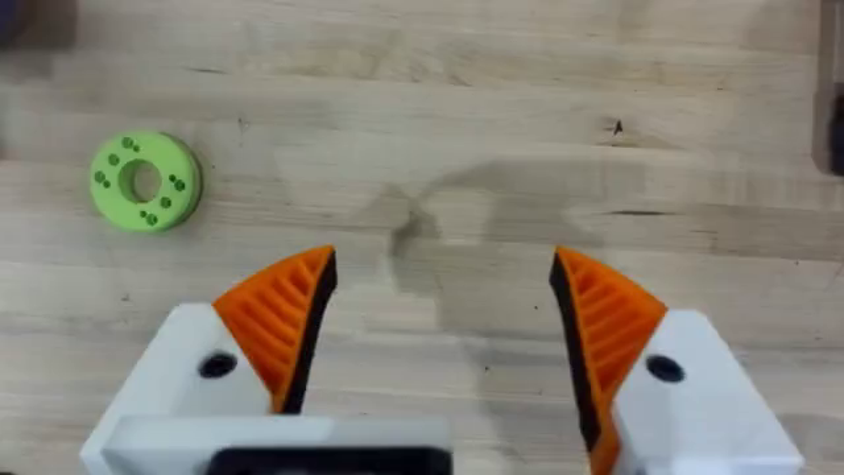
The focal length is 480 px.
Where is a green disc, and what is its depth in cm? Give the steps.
Pixel: (136, 151)
Edges: (90, 181), (201, 181)
Span in the image = 201 - 90 = 111 px
Physical span: about 9.3 cm
Distance = focal length * physical span / span in the image = 480 * 9.3 / 111 = 40.2 cm
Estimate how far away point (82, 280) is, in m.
0.441
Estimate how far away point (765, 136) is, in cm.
42.8
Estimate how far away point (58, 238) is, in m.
0.439
